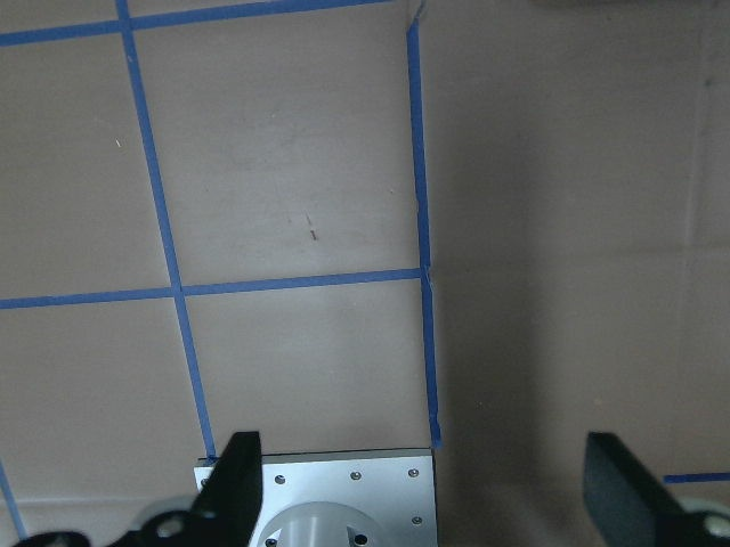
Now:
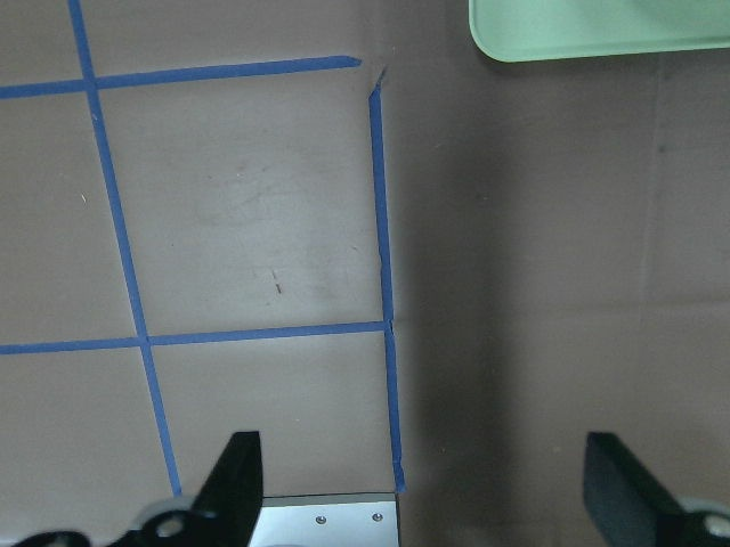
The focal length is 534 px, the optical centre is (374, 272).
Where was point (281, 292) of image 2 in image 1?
[316, 238]
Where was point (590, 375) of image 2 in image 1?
[632, 323]
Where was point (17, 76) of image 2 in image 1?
[53, 18]
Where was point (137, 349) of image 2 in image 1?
[171, 299]
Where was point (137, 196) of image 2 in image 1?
[172, 140]
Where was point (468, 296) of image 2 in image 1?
[506, 241]
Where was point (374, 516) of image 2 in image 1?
[410, 472]
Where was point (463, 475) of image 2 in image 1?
[500, 430]
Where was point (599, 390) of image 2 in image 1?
[641, 339]
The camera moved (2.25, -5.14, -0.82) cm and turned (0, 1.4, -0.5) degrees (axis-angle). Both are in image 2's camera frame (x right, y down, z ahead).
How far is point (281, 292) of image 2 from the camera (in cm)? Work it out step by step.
Same point in image 1: (316, 238)
Lens distortion: small
With the camera's turn undone = (316, 238) rotated by (0, -1.4, 0.5) degrees = (303, 237)
Parallax in y = 237 - 292 = -55 px
Pixels from centre = 237 - 272 = -35 px
Depth = (focal length × move down - pixels from centre × move ahead) / parallax = (534 × (-5.14) - (-35) × (-0.82)) / (-55) = (-2744.76 - 28.7) / (-55) = -2773.46 / (-55) = 50.4 cm
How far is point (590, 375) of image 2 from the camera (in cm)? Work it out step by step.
Same point in image 1: (632, 323)
Lens distortion: small
With the camera's turn undone = (632, 323) rotated by (0, -1.4, 0.5) degrees = (616, 325)
Parallax in y = 325 - 375 = -50 px
Pixels from centre = 325 - 272 = 53 px
Depth = (focal length × move down - pixels from centre × move ahead) / parallax = (534 × (-5.14) - 53 × (-0.82)) / (-50) = (-2744.76 - (-43.46)) / (-50) = -2701.3 / (-50) = 54.0 cm
